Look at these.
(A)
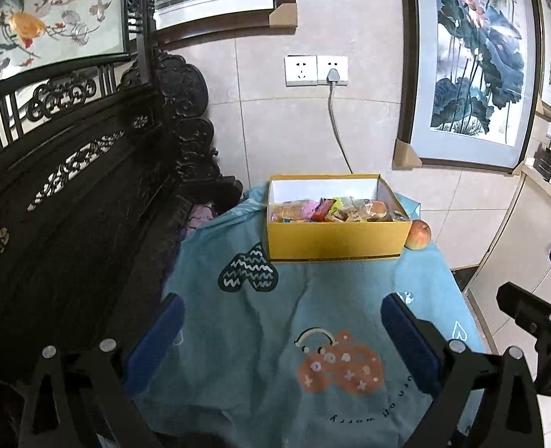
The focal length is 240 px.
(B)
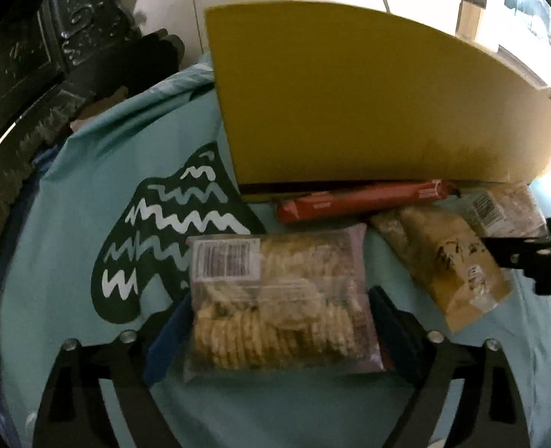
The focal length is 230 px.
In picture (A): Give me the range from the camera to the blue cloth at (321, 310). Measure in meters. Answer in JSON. {"result_m": 0.462}
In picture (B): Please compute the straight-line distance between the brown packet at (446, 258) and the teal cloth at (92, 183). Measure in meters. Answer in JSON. {"result_m": 0.297}
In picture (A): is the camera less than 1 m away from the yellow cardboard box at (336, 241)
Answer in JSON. {"result": true}
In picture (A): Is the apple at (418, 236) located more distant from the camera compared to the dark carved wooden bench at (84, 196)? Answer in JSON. {"result": true}
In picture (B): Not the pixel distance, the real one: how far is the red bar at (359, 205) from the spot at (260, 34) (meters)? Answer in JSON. {"result_m": 0.099}
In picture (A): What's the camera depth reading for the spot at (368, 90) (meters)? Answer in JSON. {"result_m": 0.580}
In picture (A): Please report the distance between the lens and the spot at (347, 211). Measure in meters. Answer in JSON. {"result_m": 0.642}
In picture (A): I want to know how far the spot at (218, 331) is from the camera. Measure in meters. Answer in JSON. {"result_m": 0.433}
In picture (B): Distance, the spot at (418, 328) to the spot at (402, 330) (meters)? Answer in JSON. {"result_m": 0.008}
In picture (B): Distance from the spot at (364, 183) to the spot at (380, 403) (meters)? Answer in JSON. {"result_m": 0.130}
